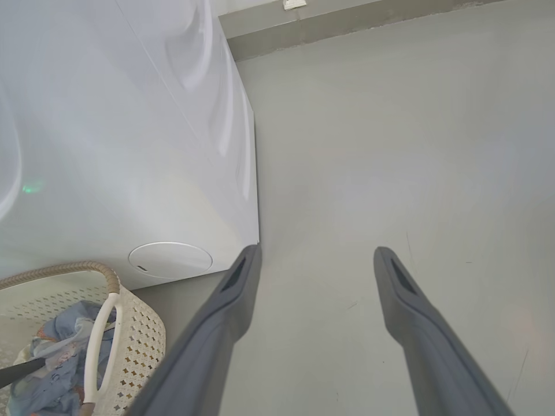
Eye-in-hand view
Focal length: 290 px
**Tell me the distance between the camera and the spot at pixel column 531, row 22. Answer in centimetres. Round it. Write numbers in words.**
sixty-six centimetres

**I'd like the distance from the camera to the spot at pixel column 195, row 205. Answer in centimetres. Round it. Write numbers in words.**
thirty-one centimetres

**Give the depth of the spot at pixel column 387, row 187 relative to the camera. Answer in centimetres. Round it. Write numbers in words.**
forty-eight centimetres

